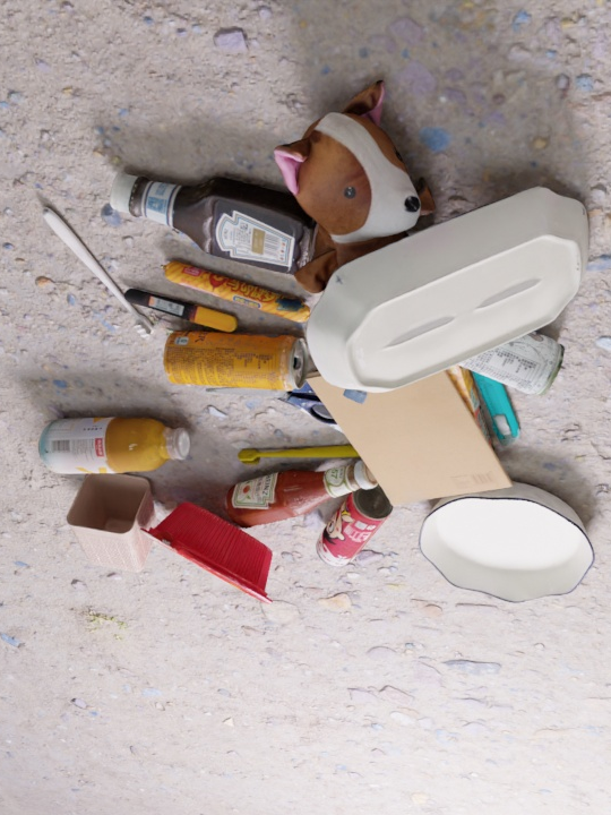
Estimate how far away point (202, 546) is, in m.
1.290
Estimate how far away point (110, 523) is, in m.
1.327
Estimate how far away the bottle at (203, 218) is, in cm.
96.8
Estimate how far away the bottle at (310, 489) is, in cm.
124.3
